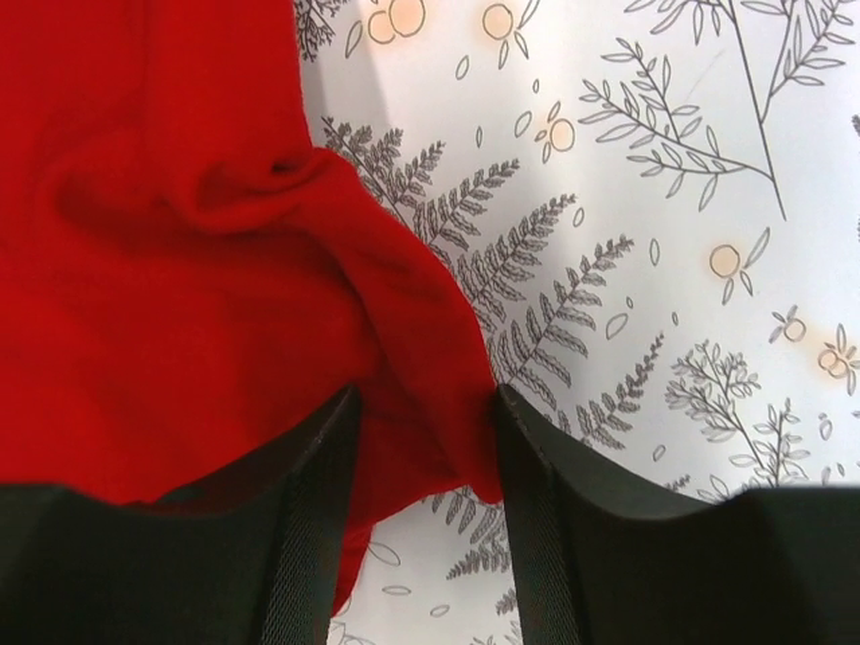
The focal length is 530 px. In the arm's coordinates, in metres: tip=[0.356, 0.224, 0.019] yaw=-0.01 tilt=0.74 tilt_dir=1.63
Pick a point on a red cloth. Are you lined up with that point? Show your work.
Red cloth: pixel (204, 272)
Spot straight below the gripper: (425, 396)
Offset right in the picture ~ -0.053 m
Offset up in the picture ~ 0.035 m
Picture right, in the arm's axes = (cos(yaw), sin(yaw)) = (cos(-0.01), sin(-0.01)) = (1.000, -0.010)
Picture up, in the arm's axes = (-sin(yaw), cos(yaw)) = (0.010, 1.000)
Move = offset right * picture right + offset up * picture up = -0.053 * (1.000, -0.010) + 0.035 * (0.010, 1.000) = (-0.053, 0.036) m
New position = tip + move = (0.356, 0.224) + (-0.053, 0.036) = (0.303, 0.260) m
Distance to move = sqrt((-0.053)**2 + 0.036**2) = 0.064 m
Lined up (within 0.02 m)? 0.064 >= 0.02, so no
